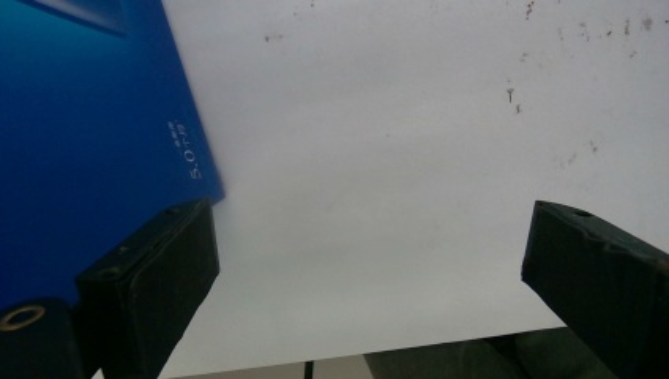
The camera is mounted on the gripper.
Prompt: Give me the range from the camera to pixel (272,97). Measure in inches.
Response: Somewhere near 8.2 in.

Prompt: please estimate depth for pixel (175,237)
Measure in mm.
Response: About 75 mm from the camera.

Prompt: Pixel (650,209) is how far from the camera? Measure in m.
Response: Its depth is about 0.209 m.

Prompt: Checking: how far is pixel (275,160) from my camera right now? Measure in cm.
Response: Roughly 21.7 cm.

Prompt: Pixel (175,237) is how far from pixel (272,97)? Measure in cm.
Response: Somewhere around 14.8 cm.

